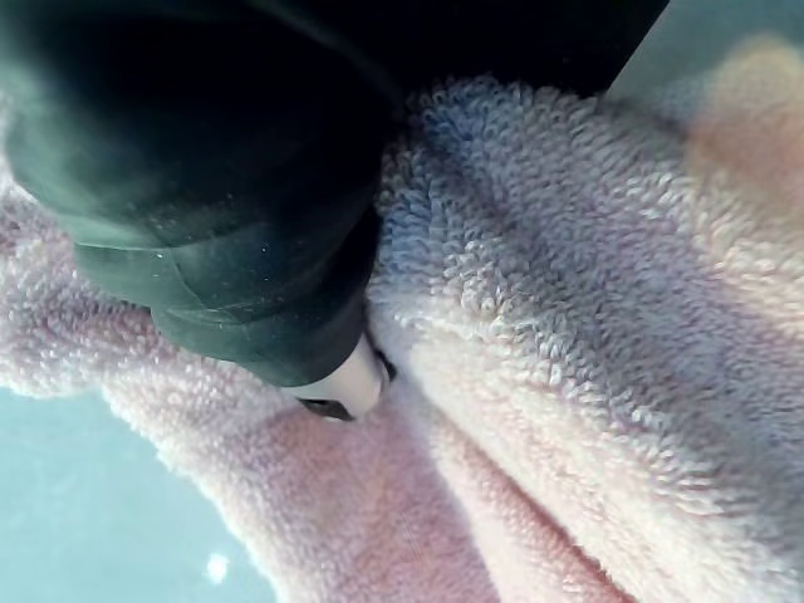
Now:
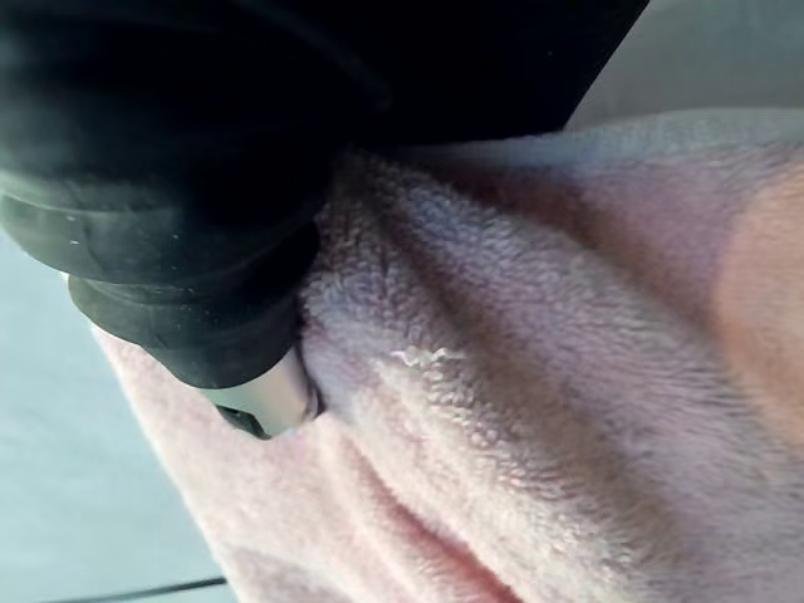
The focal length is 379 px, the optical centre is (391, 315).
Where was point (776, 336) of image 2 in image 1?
out of view
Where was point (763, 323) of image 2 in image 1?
out of view
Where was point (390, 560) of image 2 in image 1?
out of view
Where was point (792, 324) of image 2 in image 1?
out of view
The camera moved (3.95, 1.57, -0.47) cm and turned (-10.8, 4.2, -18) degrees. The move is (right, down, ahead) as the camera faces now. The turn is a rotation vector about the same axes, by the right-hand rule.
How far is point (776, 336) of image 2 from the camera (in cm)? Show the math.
Match in image 1: out of view, so can't triangulate
Depth by eye ≈ 7.6 cm
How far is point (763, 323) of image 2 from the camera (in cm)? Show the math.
Match in image 1: out of view, so can't triangulate
Depth by eye ≈ 7.7 cm
